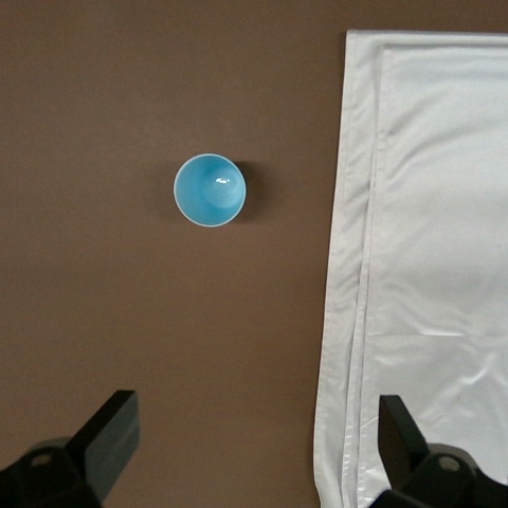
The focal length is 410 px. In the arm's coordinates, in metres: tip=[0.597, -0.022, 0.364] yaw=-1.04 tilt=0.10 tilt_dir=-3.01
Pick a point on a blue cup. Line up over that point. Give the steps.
Blue cup: pixel (210, 185)
Going straight down, the gripper lands at: (287, 256)
Gap right in the image ≈ -0.093 m
Gap up in the image ≈ 0.092 m
Image right, in the arm's axes = (cos(yaw), sin(yaw)) = (cos(-1.04), sin(-1.04)) = (0.506, -0.862)
Image up, in the arm's axes = (-sin(yaw), cos(yaw)) = (0.862, 0.506)
Move = gap right · image right + gap up · image up = -0.093 · (0.506, -0.862) + 0.092 · (0.862, 0.506) = (0.032, 0.127) m
New position = tip + move = (0.597, -0.022) + (0.032, 0.127) = (0.629, 0.105) m
Length of the move = √(0.032² + 0.127²) = 0.131 m
Lined up before moving (within 0.02 m)? 0.131 ≥ 0.02, so no
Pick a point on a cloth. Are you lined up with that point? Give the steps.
Cloth: pixel (473, 283)
Going straight down, the gripper lands at: (287, 256)
Gap right in the image ≈ 0.238 m
Gap up in the image ≈ -0.039 m
Image right, in the arm's axes = (cos(yaw), sin(yaw)) = (cos(-1.04), sin(-1.04)) = (0.506, -0.862)
Image up, in the arm's axes = (-sin(yaw), cos(yaw)) = (0.862, 0.506)
Move = gap right · image right + gap up · image up = 0.238 · (0.506, -0.862) + (-0.039) · (0.862, 0.506) = (0.087, -0.225) m
New position = tip + move = (0.597, -0.022) + (0.087, -0.225) = (0.684, -0.247) m
Length of the move = √(0.087² + (-0.225)²) = 0.241 m
Lined up (within 0.02 m)? 0.241 ≥ 0.02, so no
